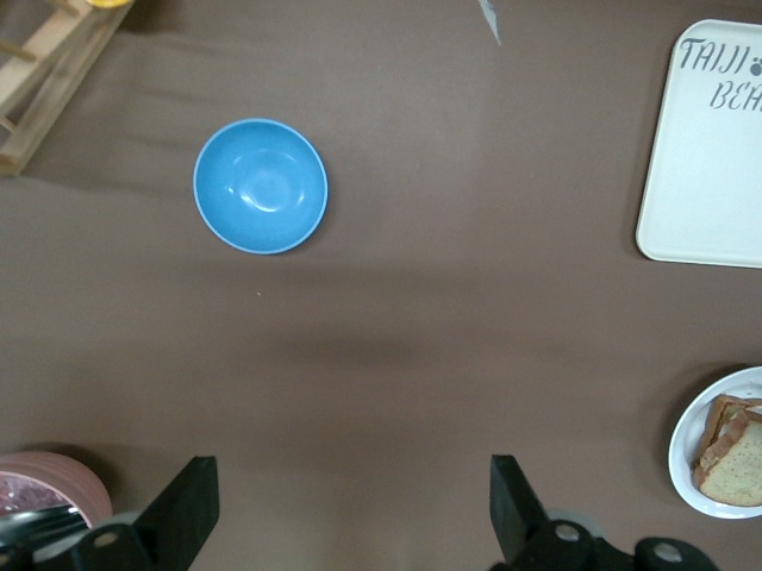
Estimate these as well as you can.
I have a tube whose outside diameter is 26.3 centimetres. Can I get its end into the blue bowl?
no
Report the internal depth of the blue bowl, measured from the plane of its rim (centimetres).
3.7 centimetres
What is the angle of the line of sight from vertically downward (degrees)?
12 degrees
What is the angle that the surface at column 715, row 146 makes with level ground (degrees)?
0 degrees
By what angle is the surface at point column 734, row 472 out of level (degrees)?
12 degrees
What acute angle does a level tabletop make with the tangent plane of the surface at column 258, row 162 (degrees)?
19 degrees
